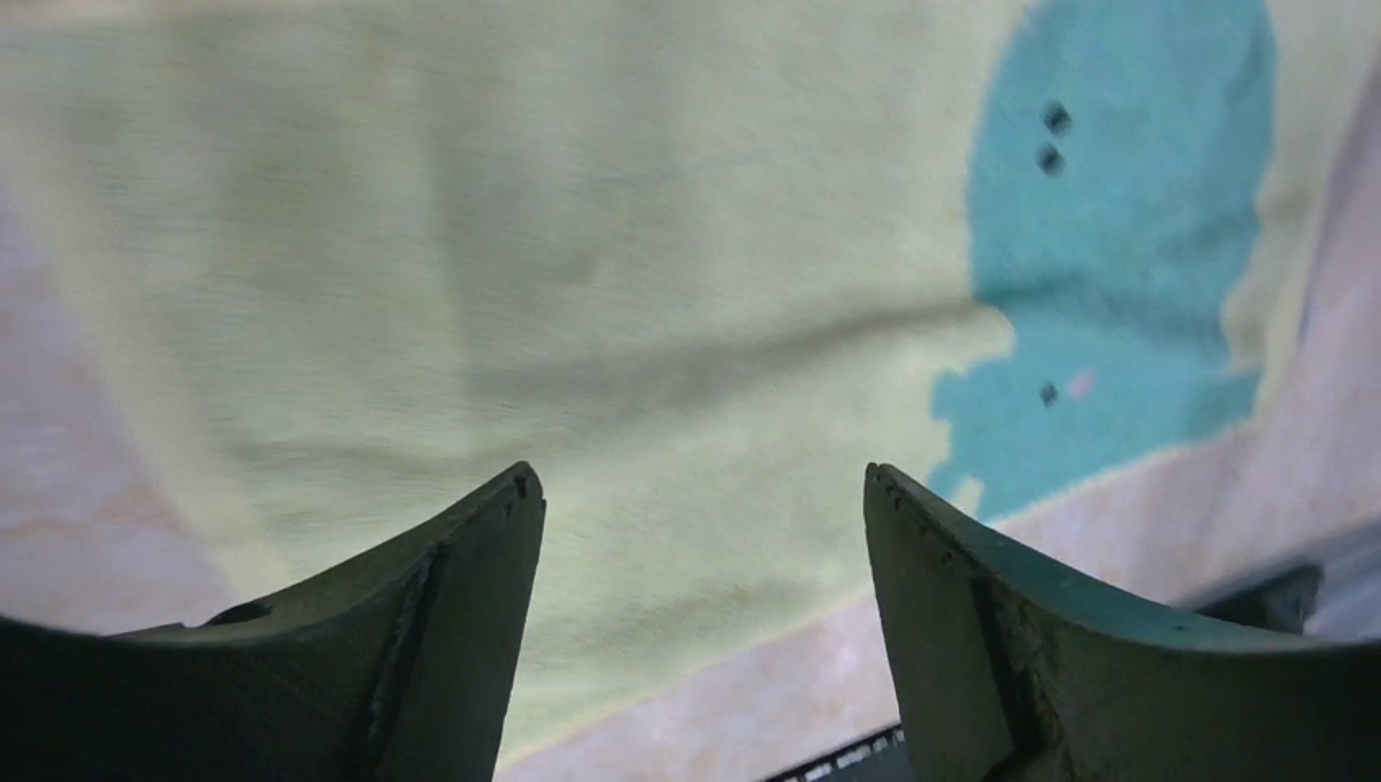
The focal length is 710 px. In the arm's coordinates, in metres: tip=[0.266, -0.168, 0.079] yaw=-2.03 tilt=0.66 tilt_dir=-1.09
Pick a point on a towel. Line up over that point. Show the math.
Towel: at (707, 251)
Spot straight below the gripper: (605, 384)
Offset right in the image ~ 0.033 m
Offset up in the image ~ 0.037 m
Image right, in the arm's axes = (cos(yaw), sin(yaw)) = (cos(-2.03), sin(-2.03)) = (-0.443, -0.896)
Image up, in the arm's axes = (-sin(yaw), cos(yaw)) = (0.896, -0.443)
Move = offset right * image right + offset up * image up = 0.033 * (-0.443, -0.896) + 0.037 * (0.896, -0.443) = (0.019, -0.046) m
Target = tip + move = (0.266, -0.168) + (0.019, -0.046) = (0.285, -0.214) m
Distance to move = sqrt(0.019**2 + (-0.046)**2) = 0.050 m
Lined up before the move (within 0.02 m)? 0.050 >= 0.02, so no
